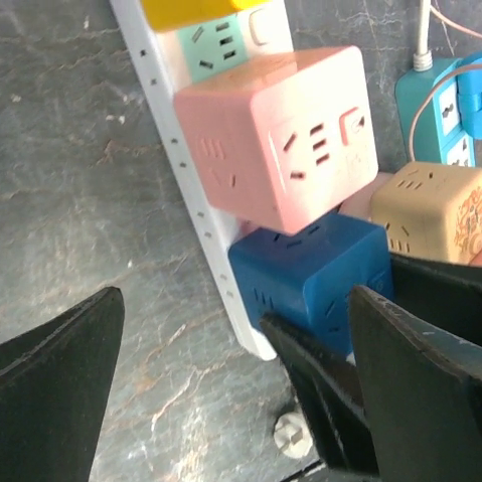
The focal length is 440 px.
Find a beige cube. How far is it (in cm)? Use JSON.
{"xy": [432, 203], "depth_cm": 26.3}
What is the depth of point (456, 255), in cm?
27.2
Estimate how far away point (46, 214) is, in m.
0.201
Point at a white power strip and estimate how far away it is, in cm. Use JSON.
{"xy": [156, 54], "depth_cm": 18.5}
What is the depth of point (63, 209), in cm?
20.5
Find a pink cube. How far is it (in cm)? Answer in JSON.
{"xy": [275, 118], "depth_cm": 15.6}
